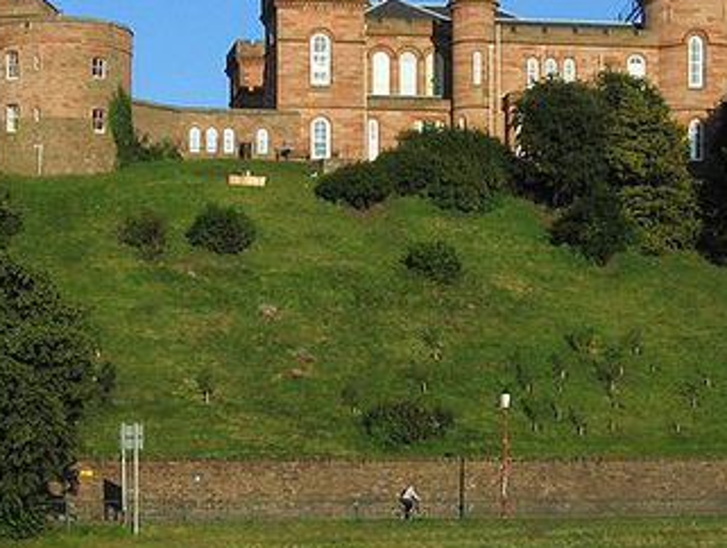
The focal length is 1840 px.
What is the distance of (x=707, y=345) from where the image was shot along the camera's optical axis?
229 feet

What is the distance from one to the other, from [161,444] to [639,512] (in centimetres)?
1414

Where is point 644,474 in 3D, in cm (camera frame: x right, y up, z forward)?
(819, -583, 5471)

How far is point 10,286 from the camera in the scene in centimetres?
4966

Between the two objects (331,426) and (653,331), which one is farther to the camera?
(653,331)

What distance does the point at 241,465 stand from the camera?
170 feet

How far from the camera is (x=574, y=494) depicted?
54.2 meters

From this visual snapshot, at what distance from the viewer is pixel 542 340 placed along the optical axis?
68.4 meters

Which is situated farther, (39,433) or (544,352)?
(544,352)

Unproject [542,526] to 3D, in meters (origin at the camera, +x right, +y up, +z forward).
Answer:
(4.75, -6.70, 49.81)

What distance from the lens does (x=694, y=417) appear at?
62.5m

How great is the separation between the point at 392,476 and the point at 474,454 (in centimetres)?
408

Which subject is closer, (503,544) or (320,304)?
(503,544)

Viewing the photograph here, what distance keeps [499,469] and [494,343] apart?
47.4 feet

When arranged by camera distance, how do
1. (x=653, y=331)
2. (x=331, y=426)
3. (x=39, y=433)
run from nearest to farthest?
(x=39, y=433), (x=331, y=426), (x=653, y=331)

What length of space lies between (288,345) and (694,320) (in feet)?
54.5

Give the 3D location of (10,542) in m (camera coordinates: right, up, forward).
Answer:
(-8.65, -6.56, 45.31)

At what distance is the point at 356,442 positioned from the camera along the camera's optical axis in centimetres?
5764

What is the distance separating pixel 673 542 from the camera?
48918 mm

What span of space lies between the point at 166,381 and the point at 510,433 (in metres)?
11.8

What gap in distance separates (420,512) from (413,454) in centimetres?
448

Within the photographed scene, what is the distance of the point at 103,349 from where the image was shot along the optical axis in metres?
64.2

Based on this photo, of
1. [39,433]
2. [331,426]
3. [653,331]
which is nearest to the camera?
[39,433]
